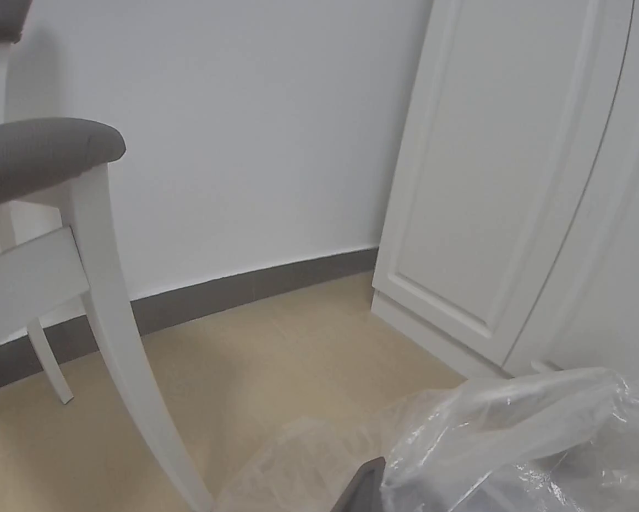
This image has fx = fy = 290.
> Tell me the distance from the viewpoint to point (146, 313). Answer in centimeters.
Estimated at 61.9 centimeters.
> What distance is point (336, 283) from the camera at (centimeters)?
Depth: 95.3 centimeters.
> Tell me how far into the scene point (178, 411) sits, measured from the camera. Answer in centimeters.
It's about 44.5 centimeters away.
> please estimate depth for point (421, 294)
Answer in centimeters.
Close to 63.4 centimeters.
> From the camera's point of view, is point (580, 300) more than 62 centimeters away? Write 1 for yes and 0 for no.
0
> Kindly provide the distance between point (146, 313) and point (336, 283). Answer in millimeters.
approx 569 millimeters
